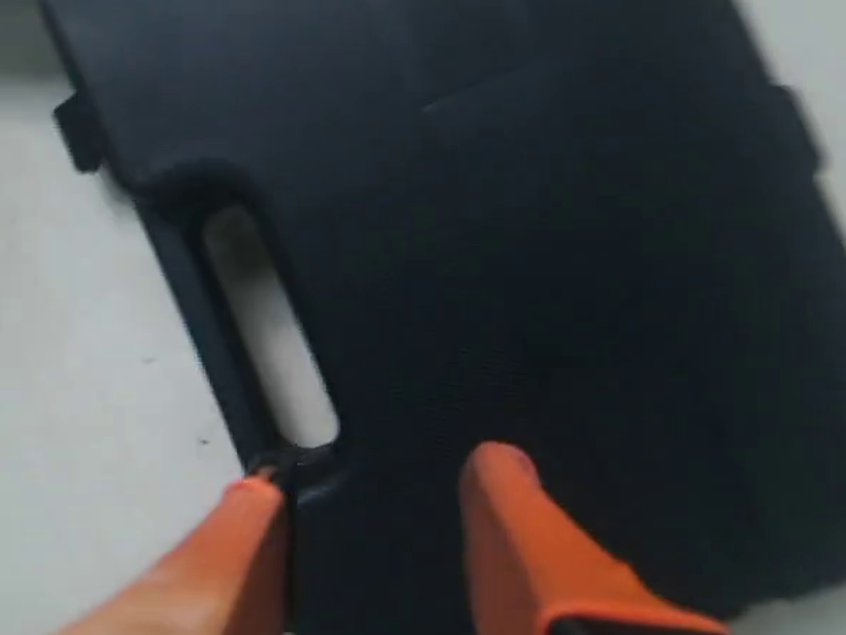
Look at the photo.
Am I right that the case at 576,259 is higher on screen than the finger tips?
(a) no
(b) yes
b
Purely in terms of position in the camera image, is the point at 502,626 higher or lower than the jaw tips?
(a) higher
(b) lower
b
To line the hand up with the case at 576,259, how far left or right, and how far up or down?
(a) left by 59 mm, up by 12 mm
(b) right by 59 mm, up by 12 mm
b
